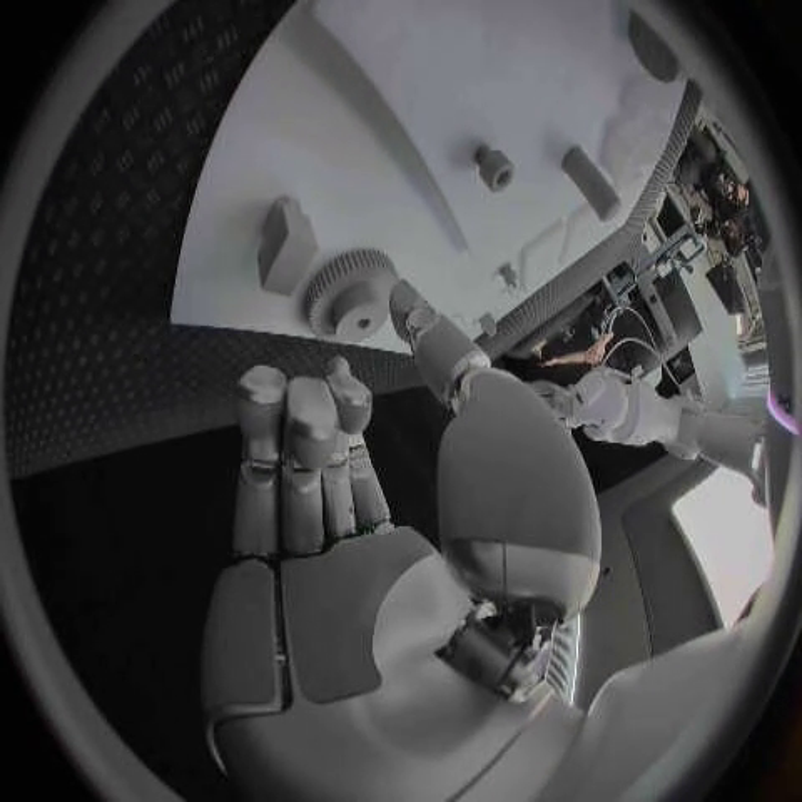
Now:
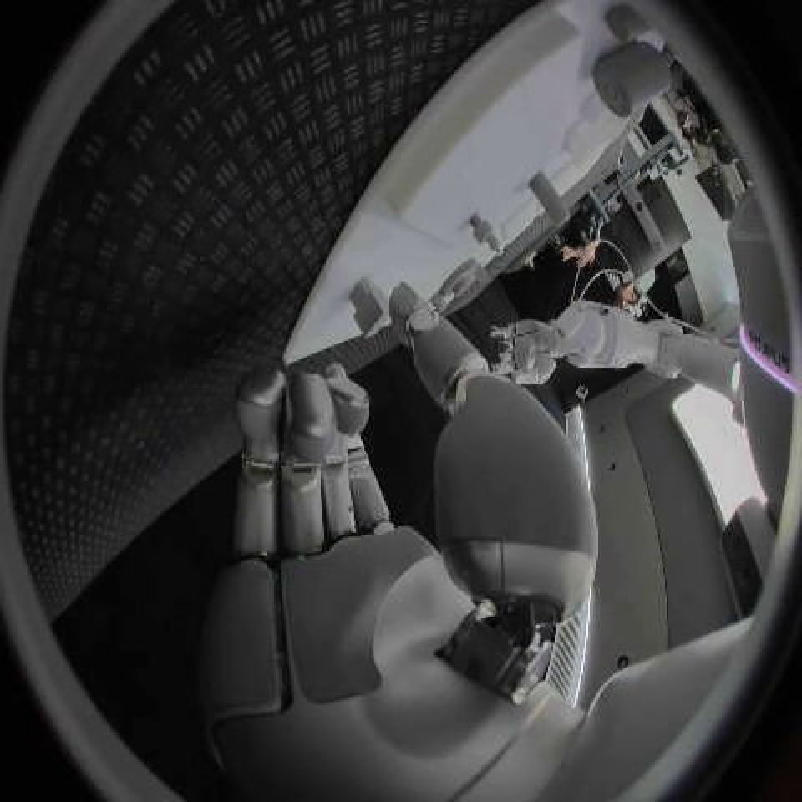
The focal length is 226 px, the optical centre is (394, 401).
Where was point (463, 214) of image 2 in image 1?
[470, 129]
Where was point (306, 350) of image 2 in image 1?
[223, 306]
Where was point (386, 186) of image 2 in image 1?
out of view
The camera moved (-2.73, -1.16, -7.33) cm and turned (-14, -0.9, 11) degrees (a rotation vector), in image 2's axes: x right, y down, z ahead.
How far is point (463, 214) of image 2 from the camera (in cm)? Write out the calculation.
Same point in image 1: (470, 129)
Lens distortion: too large to triangulate
Depth ≈ 10.9 cm
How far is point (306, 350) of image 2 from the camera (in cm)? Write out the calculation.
Same point in image 1: (223, 306)
Lens distortion: too large to triangulate
Depth ≈ 15.4 cm
